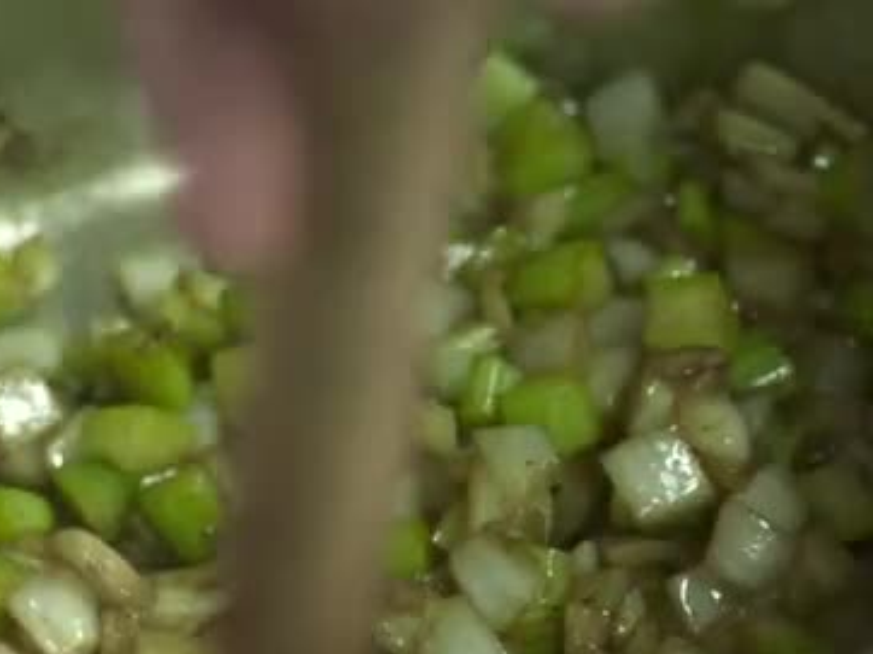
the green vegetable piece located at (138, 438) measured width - 9mm
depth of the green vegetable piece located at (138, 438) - 444mm
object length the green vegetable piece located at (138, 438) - 15mm
